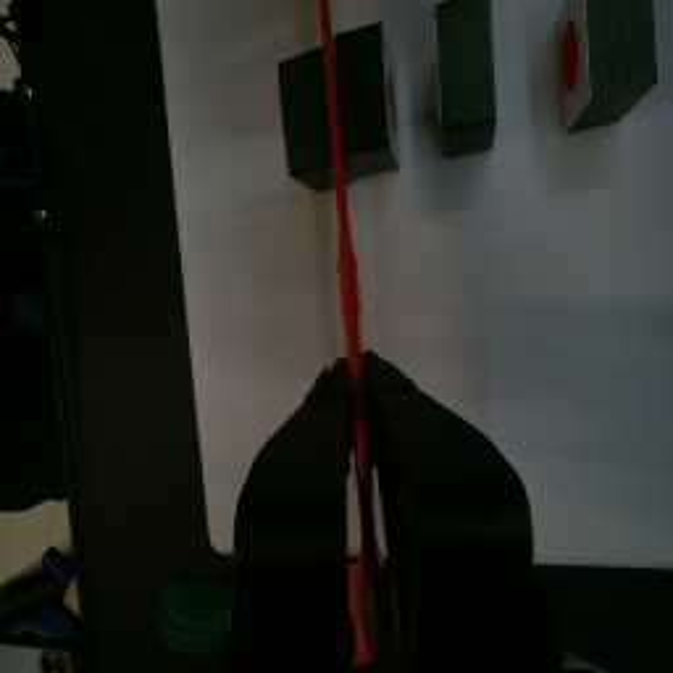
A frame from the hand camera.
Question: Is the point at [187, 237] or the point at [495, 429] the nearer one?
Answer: the point at [495, 429]

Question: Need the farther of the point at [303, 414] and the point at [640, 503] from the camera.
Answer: the point at [640, 503]

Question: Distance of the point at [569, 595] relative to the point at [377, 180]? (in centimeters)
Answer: 17.4 centimetres

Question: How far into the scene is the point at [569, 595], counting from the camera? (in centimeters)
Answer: 19.2 centimetres

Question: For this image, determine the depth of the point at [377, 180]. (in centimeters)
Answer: 19.8 centimetres

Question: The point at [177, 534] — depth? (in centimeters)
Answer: 24.9 centimetres

